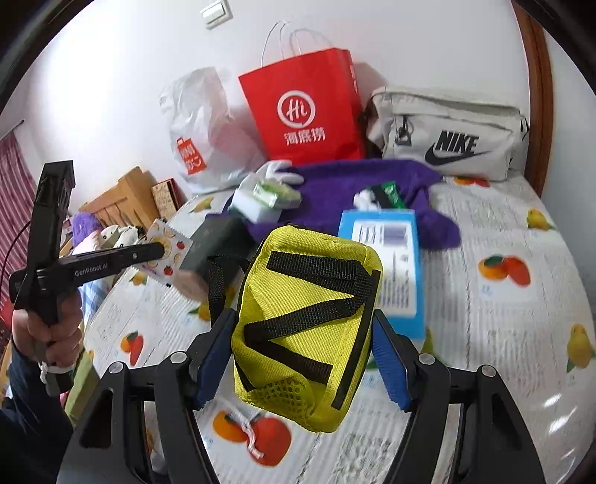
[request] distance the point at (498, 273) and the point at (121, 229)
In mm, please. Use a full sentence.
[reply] distance from the point at (498, 273) to the point at (121, 229) is roughly 1693 mm
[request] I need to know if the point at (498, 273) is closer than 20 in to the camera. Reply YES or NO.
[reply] YES
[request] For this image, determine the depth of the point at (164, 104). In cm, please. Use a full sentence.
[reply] The camera sees the point at (164, 104) at a depth of 39.7 cm.
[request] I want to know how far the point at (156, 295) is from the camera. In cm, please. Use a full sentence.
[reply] The estimated depth of the point at (156, 295) from the camera is 34.1 cm.
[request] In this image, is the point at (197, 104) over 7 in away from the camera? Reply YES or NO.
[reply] YES
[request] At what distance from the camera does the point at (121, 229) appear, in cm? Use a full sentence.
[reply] The z-distance from the camera to the point at (121, 229) is 113.0 cm.
